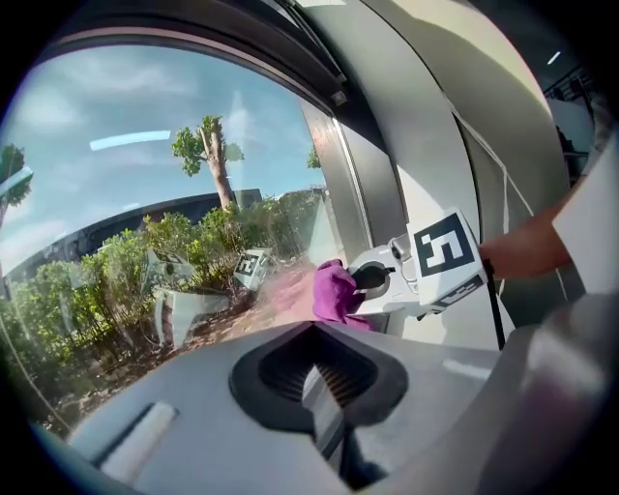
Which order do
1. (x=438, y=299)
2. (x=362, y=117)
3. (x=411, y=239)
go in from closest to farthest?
(x=438, y=299)
(x=411, y=239)
(x=362, y=117)

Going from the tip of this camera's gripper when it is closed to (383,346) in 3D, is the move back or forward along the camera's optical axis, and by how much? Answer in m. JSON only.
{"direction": "back", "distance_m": 0.046}

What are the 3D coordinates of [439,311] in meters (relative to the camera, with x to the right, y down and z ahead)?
(0.158, 0.077, 0.139)

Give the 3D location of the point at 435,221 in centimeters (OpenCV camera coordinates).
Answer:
(13.1, -3.0, 12.7)

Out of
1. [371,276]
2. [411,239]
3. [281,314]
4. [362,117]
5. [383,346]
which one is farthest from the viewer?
[281,314]

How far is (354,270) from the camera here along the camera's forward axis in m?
0.224

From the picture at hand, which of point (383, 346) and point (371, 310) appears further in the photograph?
point (371, 310)

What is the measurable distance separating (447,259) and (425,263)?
23mm

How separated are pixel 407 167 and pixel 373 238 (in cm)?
26.0

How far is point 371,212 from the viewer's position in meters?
0.455

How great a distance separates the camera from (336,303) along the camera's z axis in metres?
0.181

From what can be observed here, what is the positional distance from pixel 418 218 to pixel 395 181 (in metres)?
0.147

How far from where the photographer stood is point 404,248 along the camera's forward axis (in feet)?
0.511

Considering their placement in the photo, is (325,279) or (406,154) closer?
(325,279)

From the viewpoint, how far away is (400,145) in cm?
36.3

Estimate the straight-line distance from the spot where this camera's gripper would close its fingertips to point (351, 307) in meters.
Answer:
0.106

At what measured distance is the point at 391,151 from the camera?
1.263ft

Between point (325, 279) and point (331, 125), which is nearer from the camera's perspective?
point (325, 279)

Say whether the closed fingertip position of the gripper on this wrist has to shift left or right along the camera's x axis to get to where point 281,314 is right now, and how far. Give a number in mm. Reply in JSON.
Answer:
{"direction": "left", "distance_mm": 160}

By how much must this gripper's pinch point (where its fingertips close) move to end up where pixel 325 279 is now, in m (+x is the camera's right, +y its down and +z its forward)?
(0.009, -0.015, 0.076)

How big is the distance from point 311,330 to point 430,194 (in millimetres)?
520

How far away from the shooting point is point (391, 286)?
0.577 ft

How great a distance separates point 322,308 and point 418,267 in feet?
0.405

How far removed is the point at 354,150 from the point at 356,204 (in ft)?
0.592

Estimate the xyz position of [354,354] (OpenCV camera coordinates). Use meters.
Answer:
(0.021, 0.052, 0.063)

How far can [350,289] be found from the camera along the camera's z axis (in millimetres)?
193

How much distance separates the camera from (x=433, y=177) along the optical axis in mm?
347
